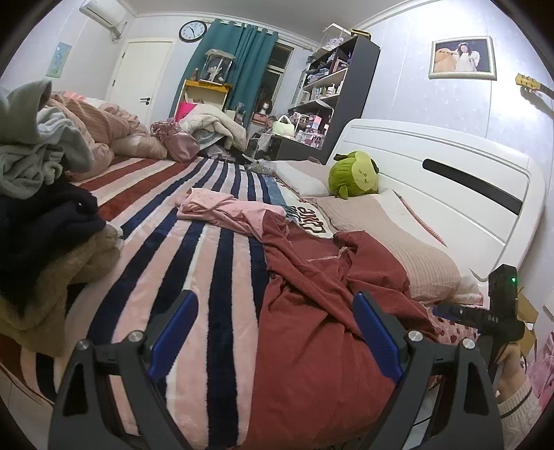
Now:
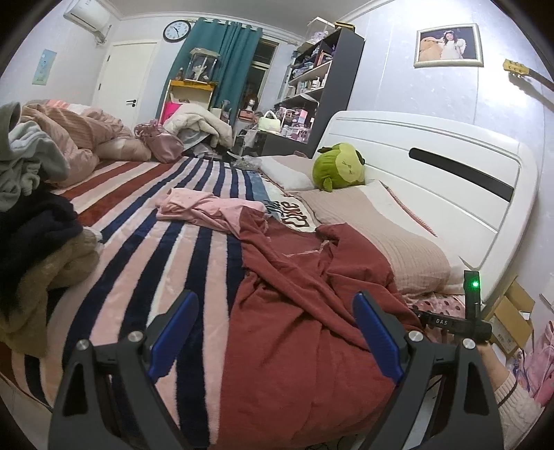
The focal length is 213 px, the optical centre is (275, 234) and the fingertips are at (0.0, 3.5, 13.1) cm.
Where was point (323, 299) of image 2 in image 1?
[345, 303]
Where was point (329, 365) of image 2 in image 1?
[352, 366]
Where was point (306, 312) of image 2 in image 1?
[330, 315]
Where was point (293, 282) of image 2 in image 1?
[318, 286]
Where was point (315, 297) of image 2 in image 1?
[338, 301]
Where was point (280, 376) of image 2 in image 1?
[308, 376]
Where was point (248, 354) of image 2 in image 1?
[278, 355]
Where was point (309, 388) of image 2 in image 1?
[335, 388]
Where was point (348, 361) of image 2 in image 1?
[368, 362]
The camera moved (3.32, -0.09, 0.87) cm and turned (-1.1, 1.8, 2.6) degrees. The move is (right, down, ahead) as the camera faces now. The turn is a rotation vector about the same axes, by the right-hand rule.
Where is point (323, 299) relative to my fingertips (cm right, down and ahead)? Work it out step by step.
Same point in image 1: (345, 303)
Lens distortion: too large to triangulate
Depth by eye ≈ 32.0 cm
Right of the camera ≈ 7.6 cm
Down from the camera ≈ 10.4 cm
Offset = (right, down, depth) − fingertips = (7.6, 10.4, 32.0) − (0.0, 3.5, 13.1) = (7.6, 6.9, 18.9) cm
Would closing now pinch that exact spot? no
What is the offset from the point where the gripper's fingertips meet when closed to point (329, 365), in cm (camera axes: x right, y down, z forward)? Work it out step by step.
Same point in image 1: (352, 366)
Lens distortion: too large to triangulate
Depth by eye ≈ 22.3 cm
Right of the camera ≈ 6.8 cm
Down from the camera ≈ 16.4 cm
Offset = (right, down, depth) − fingertips = (6.8, 16.4, 22.3) − (0.0, 3.5, 13.1) = (6.8, 12.9, 9.2) cm
Would closing now pinch that exact spot? no
